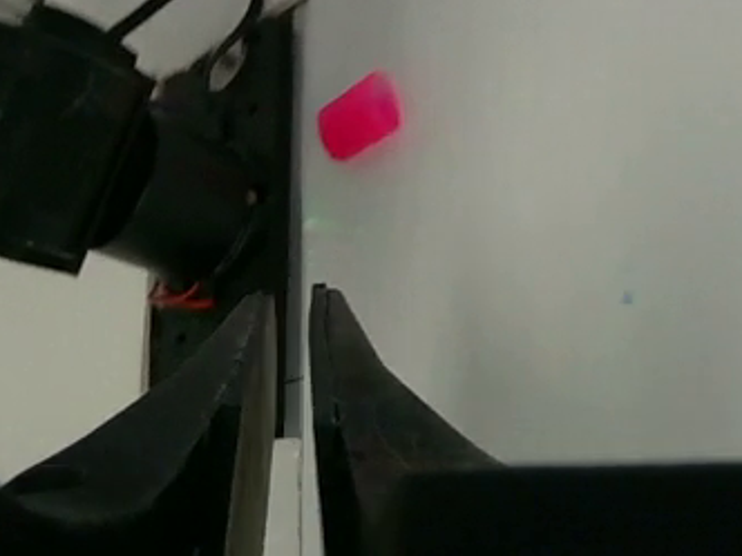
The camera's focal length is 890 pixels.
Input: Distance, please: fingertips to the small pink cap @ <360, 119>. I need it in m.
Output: 0.202
